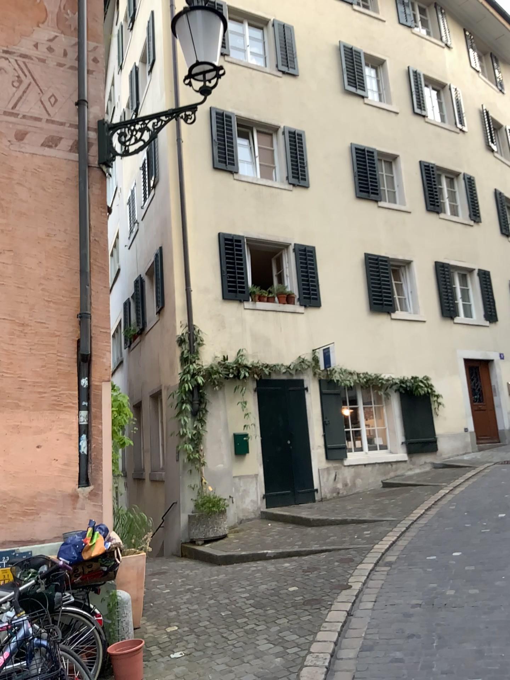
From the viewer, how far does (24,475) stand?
415 centimetres

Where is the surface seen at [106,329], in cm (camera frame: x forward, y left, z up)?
(464, 122, 7)

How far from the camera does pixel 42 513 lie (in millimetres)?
4168

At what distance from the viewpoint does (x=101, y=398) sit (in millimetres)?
4484

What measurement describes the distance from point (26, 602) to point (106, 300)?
2.32 m

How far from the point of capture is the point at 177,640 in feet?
14.7

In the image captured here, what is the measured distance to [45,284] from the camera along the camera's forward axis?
4488 millimetres

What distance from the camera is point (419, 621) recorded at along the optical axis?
4.31 meters

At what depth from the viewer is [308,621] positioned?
4.52 m

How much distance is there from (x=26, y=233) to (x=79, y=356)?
105 cm

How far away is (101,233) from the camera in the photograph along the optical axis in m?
4.80

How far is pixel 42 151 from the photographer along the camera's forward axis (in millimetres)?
4781

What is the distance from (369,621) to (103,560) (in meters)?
2.09

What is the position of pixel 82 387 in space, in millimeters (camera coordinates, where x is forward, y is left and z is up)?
(4496, 1369, -392)

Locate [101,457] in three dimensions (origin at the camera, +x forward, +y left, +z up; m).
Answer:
(4.42, 1.20, -0.92)
